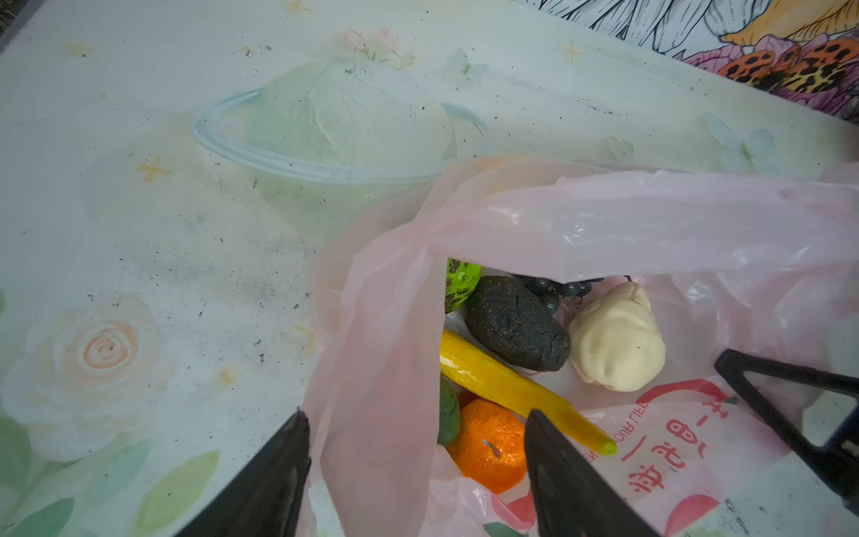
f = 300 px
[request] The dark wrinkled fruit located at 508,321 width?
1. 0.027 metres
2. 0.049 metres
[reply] 2
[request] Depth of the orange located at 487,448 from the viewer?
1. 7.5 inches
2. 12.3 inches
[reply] 1
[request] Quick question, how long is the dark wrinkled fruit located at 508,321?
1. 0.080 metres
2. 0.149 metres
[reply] 1
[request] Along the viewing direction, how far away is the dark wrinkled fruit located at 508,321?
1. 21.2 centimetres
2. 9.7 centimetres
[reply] 1
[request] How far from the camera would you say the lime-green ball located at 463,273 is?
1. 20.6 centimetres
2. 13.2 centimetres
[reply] 1
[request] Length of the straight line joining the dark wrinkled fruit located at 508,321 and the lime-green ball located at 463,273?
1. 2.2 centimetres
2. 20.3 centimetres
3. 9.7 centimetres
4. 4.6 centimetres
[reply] 4
